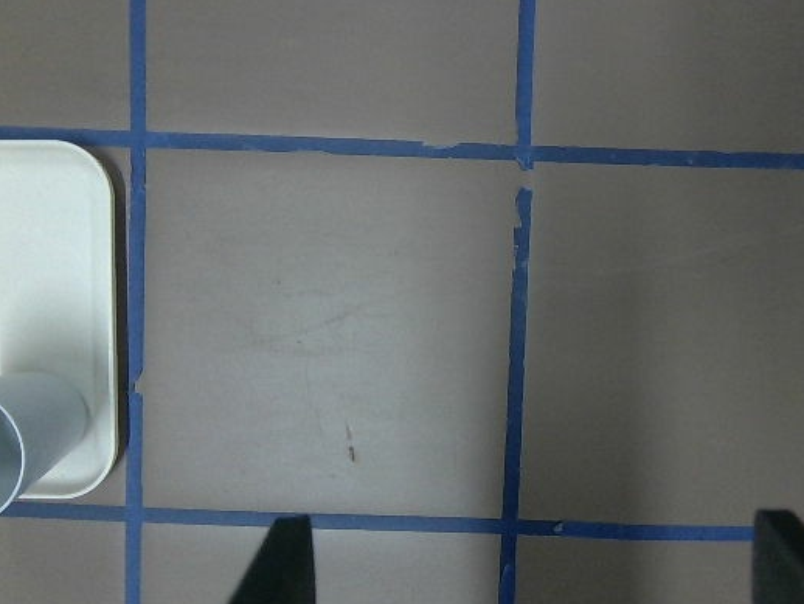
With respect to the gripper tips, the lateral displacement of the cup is 25.6 cm left.
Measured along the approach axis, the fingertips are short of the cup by 22.5 cm.
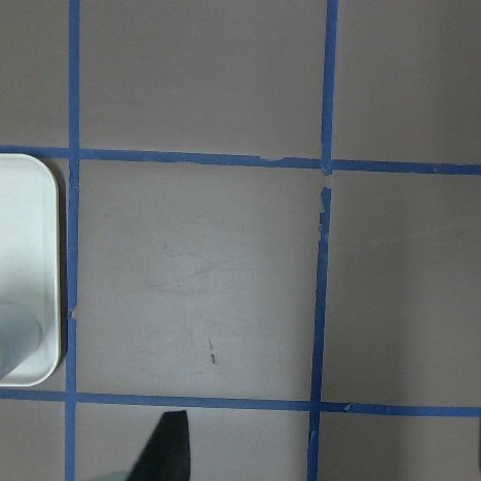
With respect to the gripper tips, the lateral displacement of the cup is 25.8 cm left.
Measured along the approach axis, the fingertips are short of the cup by 22.9 cm.
